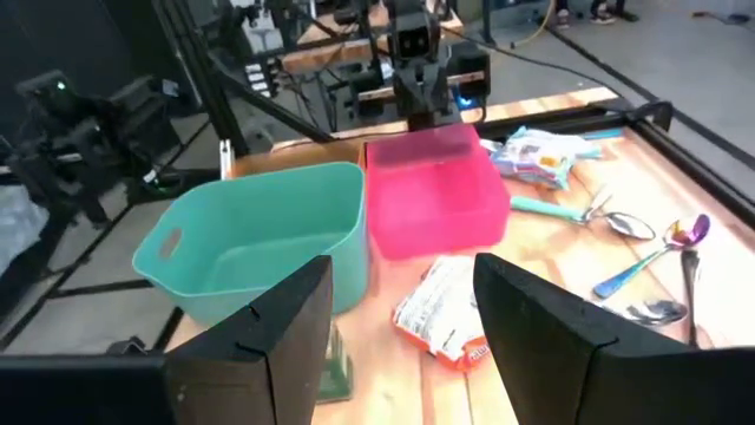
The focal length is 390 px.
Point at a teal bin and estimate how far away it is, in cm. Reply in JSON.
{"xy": [240, 231], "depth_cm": 59.0}
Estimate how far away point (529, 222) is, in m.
0.539
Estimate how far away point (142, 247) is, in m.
0.457
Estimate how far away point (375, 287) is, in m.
0.495
